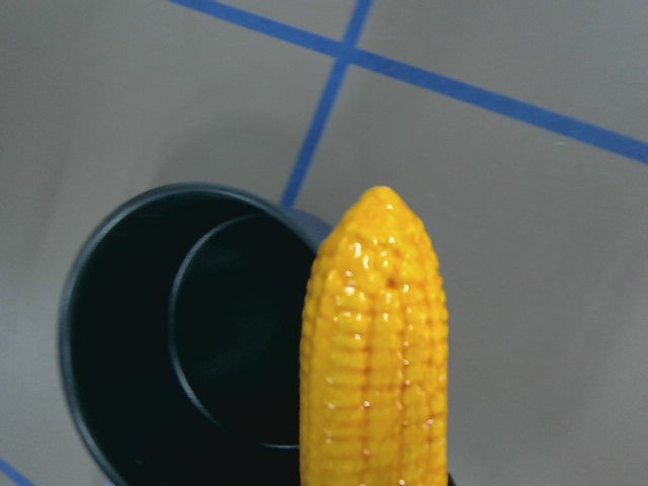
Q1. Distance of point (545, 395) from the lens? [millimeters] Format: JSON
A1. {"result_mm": 257}

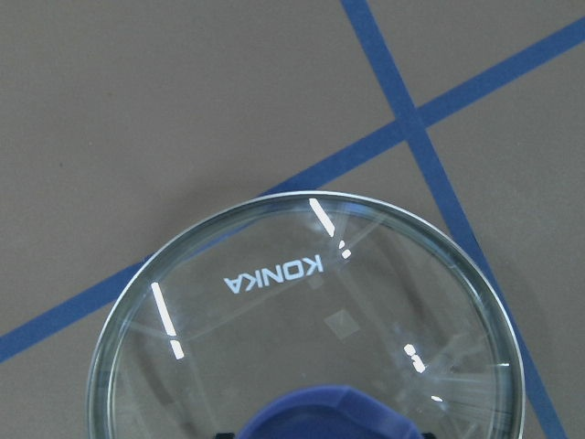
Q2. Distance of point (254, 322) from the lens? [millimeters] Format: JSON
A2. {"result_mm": 187}

